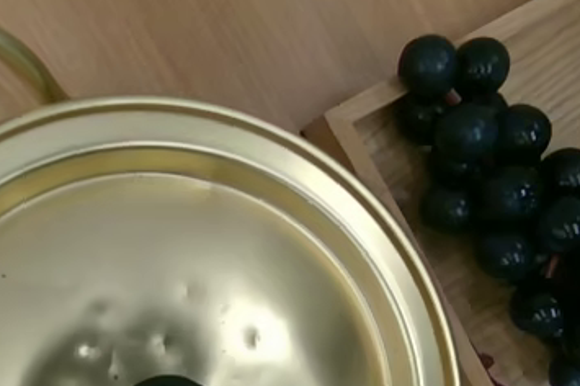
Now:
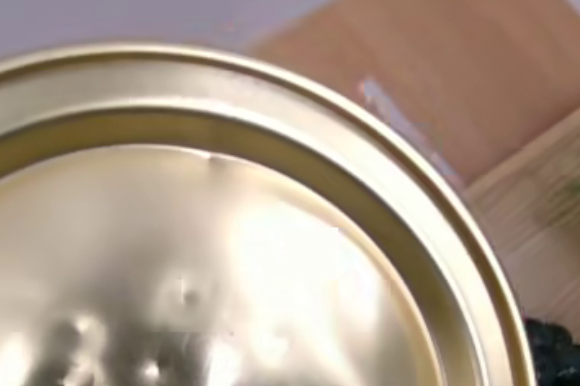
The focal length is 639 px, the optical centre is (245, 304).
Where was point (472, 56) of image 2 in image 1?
out of view
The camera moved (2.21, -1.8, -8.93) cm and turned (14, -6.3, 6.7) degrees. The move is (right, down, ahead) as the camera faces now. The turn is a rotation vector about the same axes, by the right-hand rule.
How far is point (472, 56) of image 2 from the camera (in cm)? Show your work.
Same point in image 1: out of view, so can't triangulate
Depth ≈ 40.2 cm
